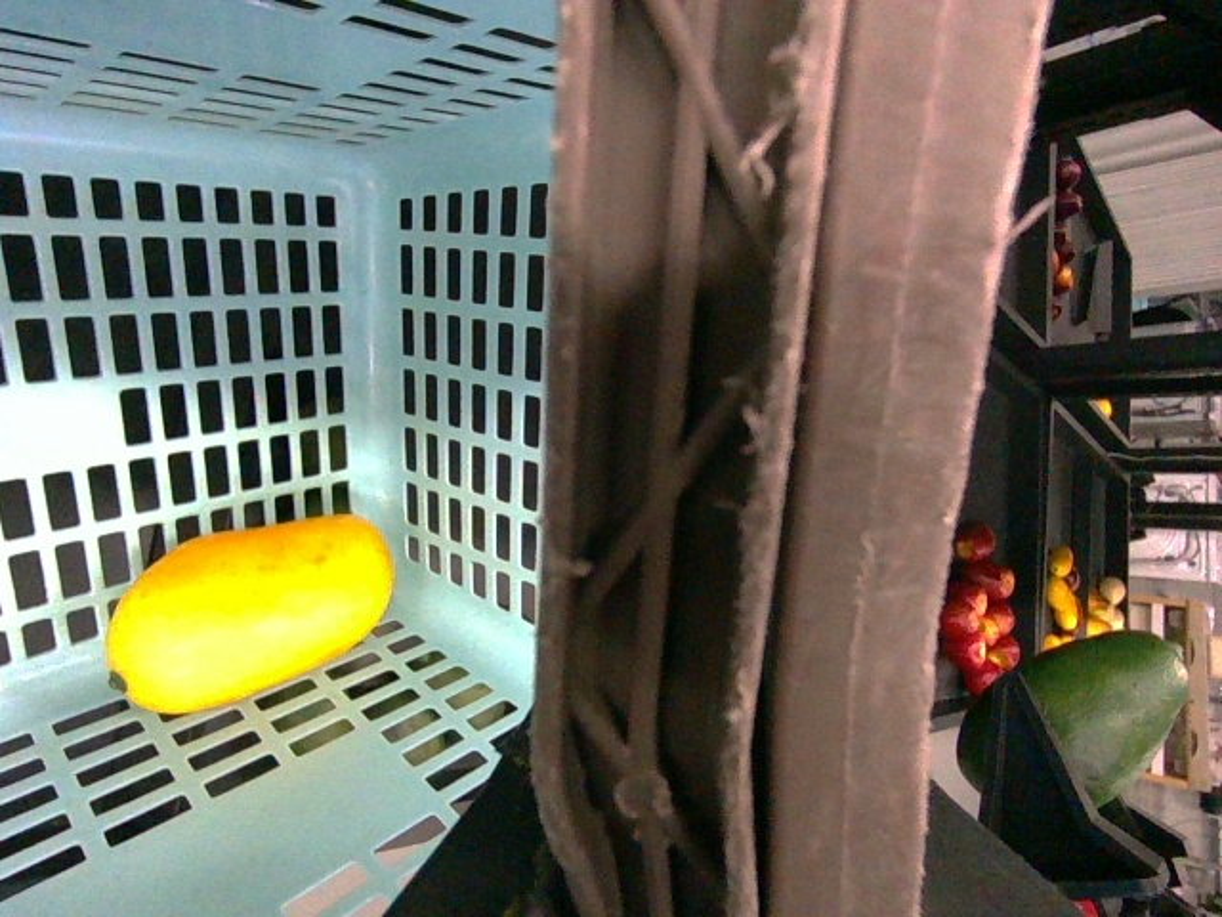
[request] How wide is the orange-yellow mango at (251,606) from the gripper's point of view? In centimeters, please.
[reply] approx. 6.2 centimeters
